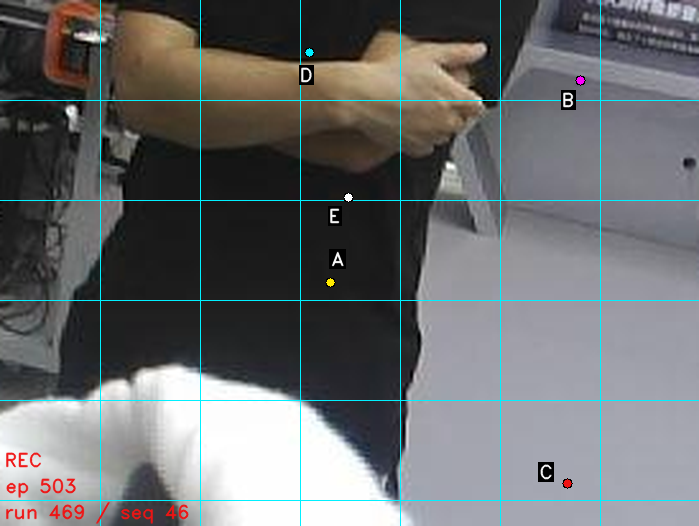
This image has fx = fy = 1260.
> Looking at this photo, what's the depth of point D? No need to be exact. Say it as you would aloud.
One hundred thirty centimetres
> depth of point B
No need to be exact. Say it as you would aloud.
Four hundred forty-eight centimetres
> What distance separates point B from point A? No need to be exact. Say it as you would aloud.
Three hundred thirty-one centimetres
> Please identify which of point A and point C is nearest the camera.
Point A
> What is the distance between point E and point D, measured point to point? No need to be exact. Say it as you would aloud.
Sixteen centimetres
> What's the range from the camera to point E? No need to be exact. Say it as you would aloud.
One hundred thirty-one centimetres
